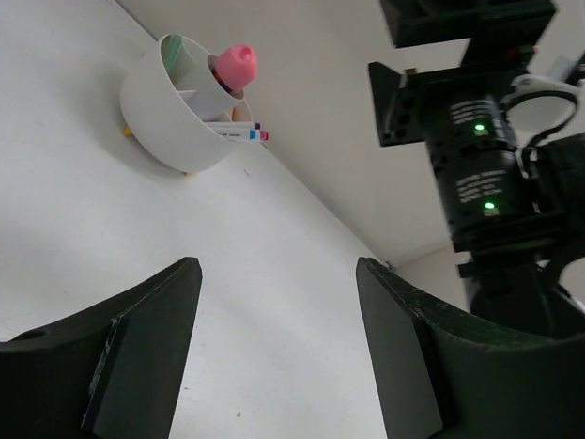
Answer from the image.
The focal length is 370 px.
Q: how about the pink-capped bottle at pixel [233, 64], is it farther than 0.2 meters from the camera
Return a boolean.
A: true
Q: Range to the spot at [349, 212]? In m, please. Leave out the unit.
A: 0.922
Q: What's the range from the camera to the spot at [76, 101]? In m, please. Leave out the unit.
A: 0.382
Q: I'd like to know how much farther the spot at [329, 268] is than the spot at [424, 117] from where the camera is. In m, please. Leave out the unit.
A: 0.423
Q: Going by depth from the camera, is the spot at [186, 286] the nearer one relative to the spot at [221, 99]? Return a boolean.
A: true
